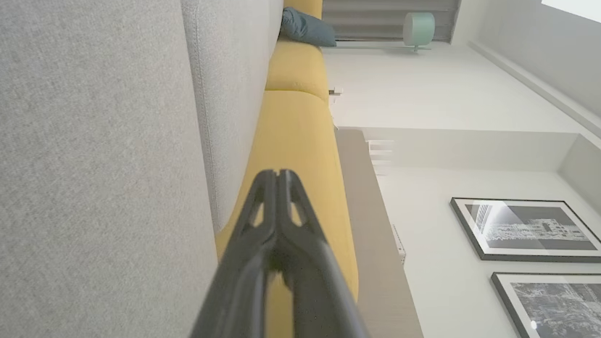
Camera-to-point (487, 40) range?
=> About 3.36 m.
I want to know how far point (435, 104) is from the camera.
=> About 2.34 m.
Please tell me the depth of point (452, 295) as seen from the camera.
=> About 1.47 m.
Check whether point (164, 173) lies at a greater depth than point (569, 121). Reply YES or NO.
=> NO.
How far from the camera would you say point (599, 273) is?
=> About 1.56 m.
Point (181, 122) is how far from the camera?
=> About 0.35 m.
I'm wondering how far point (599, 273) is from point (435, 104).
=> About 1.23 m.
